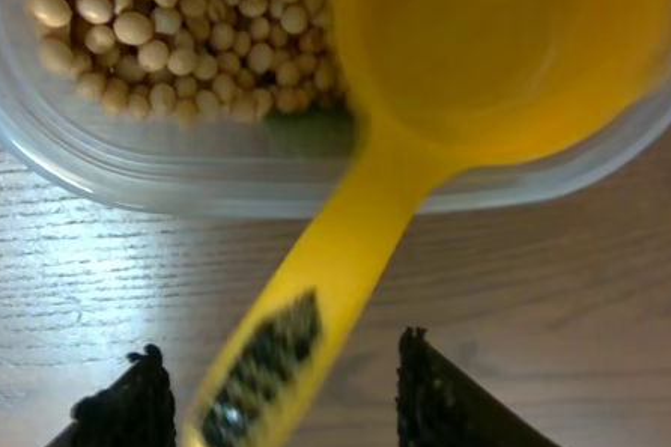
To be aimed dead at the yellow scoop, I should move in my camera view up.
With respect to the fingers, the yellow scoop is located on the right.
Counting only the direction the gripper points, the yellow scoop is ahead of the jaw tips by 4.4 cm.
